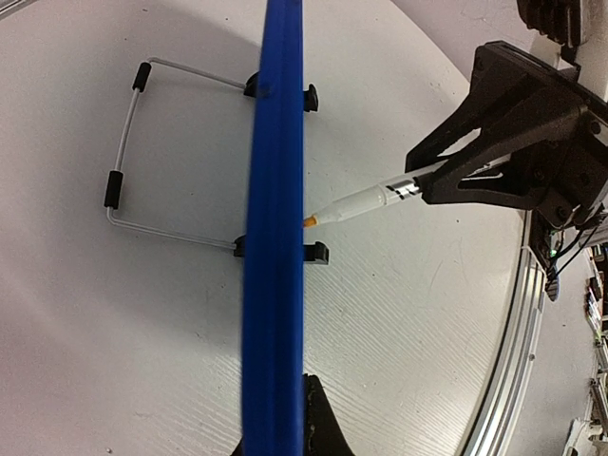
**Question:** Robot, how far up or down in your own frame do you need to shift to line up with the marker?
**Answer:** 0.045 metres up

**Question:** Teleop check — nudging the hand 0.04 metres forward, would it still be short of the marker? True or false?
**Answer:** true

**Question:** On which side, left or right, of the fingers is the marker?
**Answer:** right

